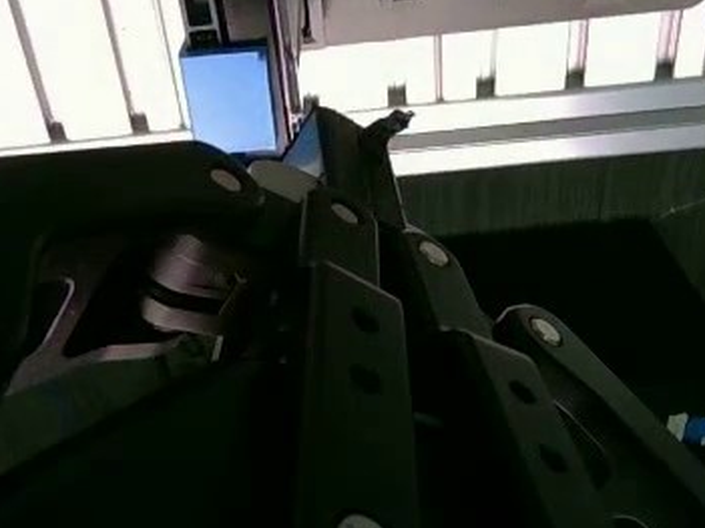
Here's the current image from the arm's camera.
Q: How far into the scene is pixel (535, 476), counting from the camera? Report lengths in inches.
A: 3.2
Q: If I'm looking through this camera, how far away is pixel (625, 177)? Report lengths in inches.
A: 53.2
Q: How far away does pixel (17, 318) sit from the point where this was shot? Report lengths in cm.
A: 7.5
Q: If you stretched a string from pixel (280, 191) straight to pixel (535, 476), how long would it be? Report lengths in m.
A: 0.062
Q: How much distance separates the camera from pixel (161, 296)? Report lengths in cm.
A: 11.0
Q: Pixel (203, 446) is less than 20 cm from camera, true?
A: Yes.
